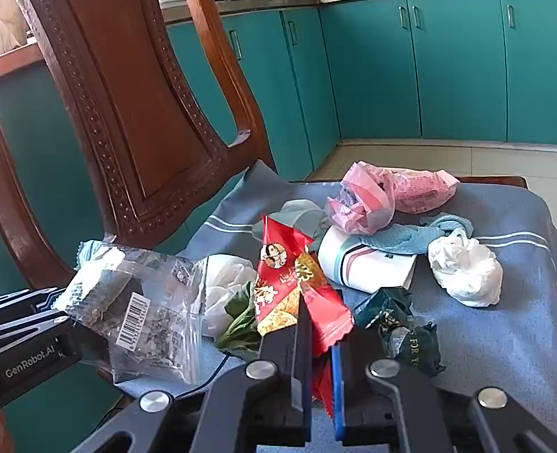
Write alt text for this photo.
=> A black gripper reaches toward crumpled wrappers and bags piled on a blue-grey cloth.
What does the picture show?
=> It shows a black gripper in front of a pile of crumpled packaging on a blue-grey cloth, with a wooden chair back and teal cabinets behind.
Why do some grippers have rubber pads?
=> Rubber adds friction, so the gripper can hold things without slipping or squeezing too hard.
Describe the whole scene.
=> Crumpled wrappers, bags and soft items in red, pink, white and green lie on a blue-grey cloth. Black gripper parts extend in from the bottom, and a clear plastic bag with a barcode is at the left. Behind them are a carved wooden chair back and teal cabinets.
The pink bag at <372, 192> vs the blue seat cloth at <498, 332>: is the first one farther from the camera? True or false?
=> true
